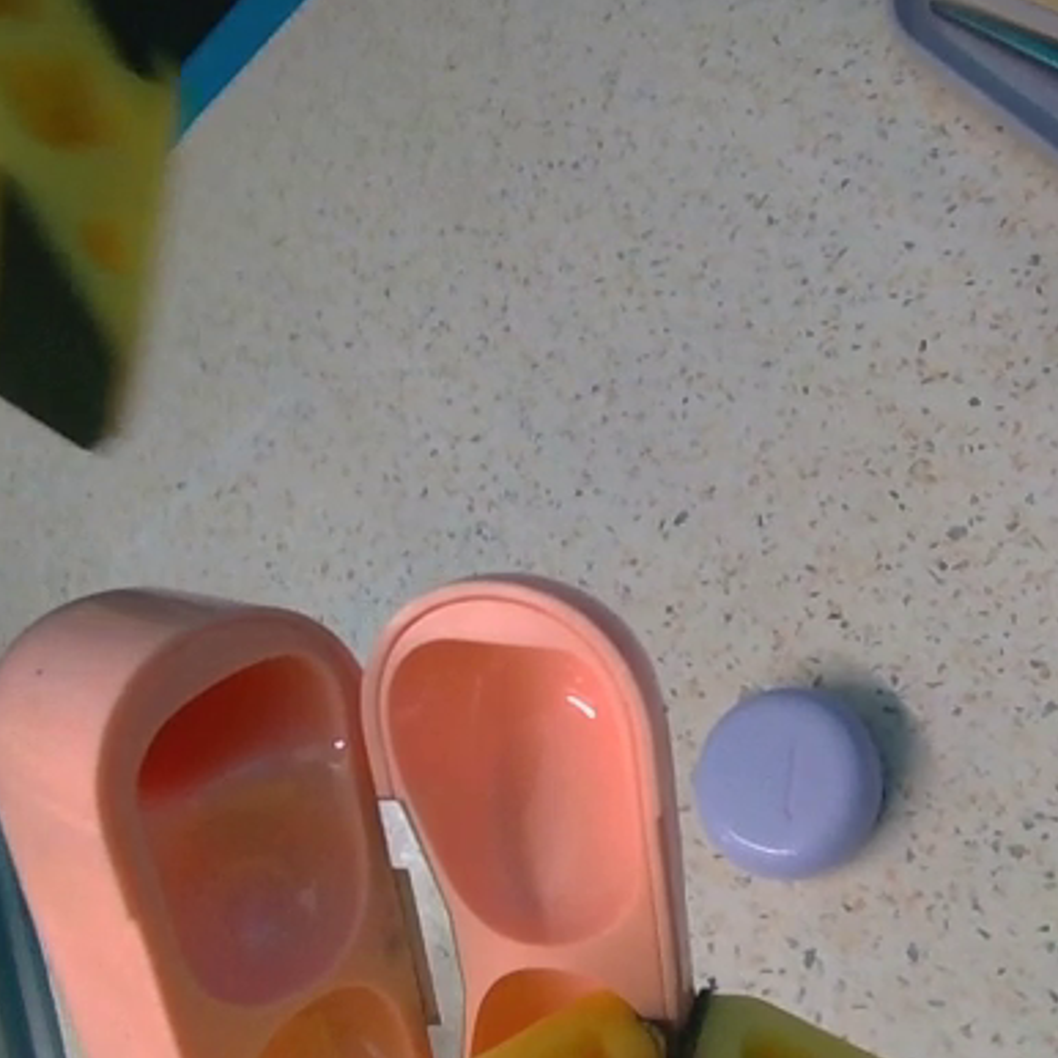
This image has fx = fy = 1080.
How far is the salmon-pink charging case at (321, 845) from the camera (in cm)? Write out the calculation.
Physical size ≈ 4.8 cm
Edges: (46, 956), (662, 710)
Size in the image = √((662 - 46)² + (956 - 710)²) = 663 px
Depth = focal length × physical size / size in the image = 1080 × 4.8 / 663 = 7.8 cm
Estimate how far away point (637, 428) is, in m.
0.349
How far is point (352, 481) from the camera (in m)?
0.406
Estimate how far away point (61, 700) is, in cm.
7.0
